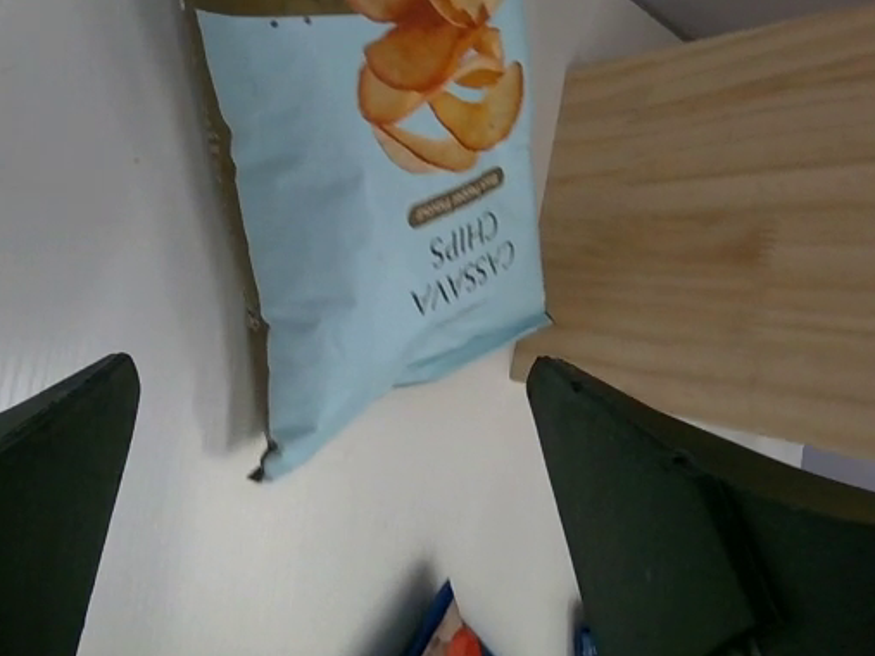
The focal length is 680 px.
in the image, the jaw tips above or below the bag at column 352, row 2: below
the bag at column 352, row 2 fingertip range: 12.9 centimetres
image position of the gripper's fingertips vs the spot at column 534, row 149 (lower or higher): lower
